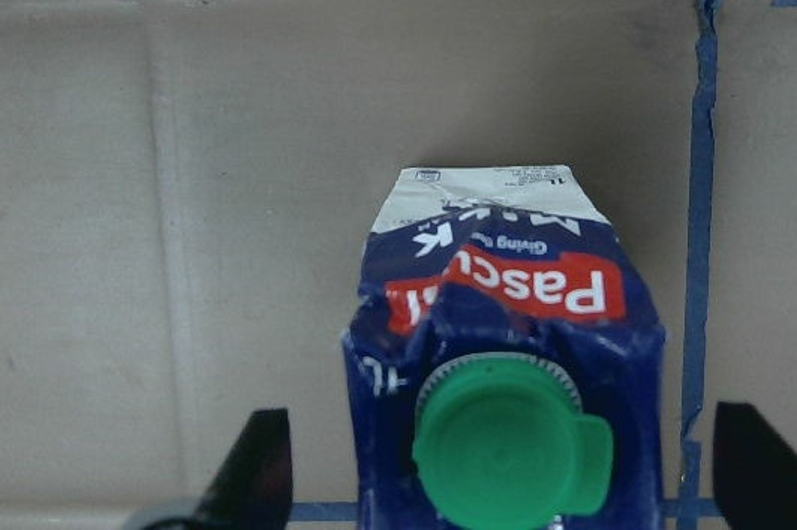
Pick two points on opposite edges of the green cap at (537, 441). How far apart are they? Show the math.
Real size ≈ 3.5 cm
Opposite edges: (415, 441), (611, 441)
Apparent size = 611 - 415 = 196 px
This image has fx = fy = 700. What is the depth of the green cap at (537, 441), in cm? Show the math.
Distance = focal length * real size / apparent size = 700 * 3.5 / 196 = 12.5 cm
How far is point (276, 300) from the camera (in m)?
0.317
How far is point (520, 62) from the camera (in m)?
0.298
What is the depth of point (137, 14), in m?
0.299
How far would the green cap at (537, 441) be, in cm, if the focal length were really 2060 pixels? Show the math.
Distance = focal length * real size / apparent size = 2060 * 3.5 / 196 = 36.8 cm
